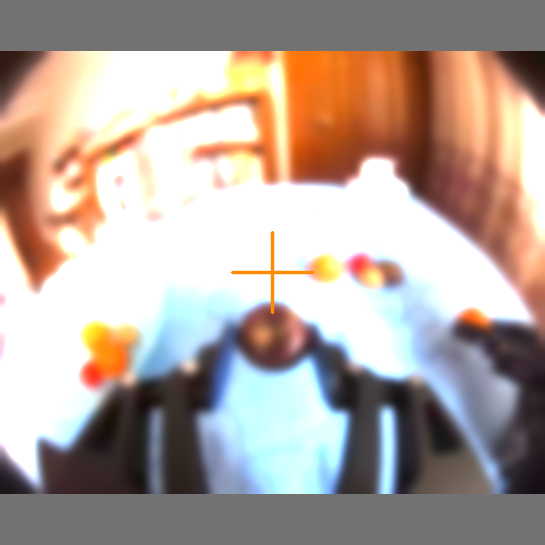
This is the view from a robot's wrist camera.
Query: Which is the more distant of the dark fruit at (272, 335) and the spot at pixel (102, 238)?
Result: spot at pixel (102, 238)
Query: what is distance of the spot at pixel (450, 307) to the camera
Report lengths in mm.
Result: 191
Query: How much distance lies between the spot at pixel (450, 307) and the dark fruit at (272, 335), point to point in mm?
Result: 241
